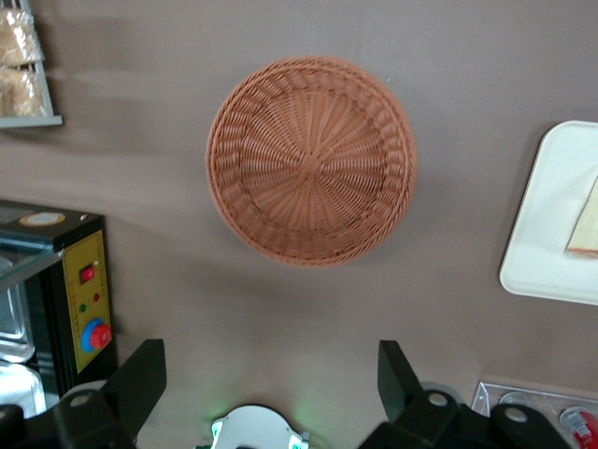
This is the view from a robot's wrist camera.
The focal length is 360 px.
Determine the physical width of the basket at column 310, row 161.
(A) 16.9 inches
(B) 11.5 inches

B

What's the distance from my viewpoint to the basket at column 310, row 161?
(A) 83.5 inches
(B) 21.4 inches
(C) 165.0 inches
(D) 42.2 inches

B

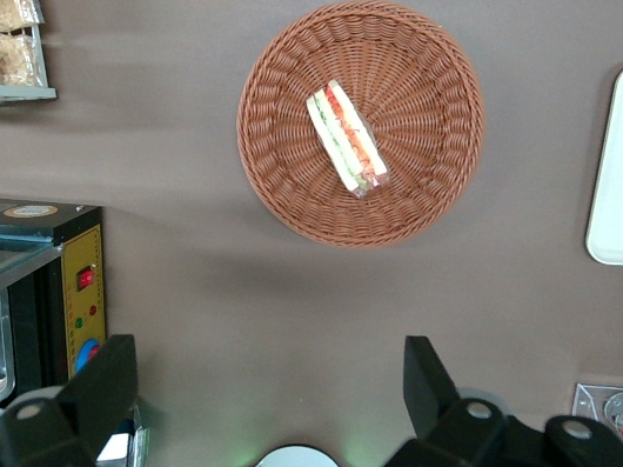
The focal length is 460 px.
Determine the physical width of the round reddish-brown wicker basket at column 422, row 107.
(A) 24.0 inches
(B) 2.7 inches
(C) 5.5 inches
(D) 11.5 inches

D

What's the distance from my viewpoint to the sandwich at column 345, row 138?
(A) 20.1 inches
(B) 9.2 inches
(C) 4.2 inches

A

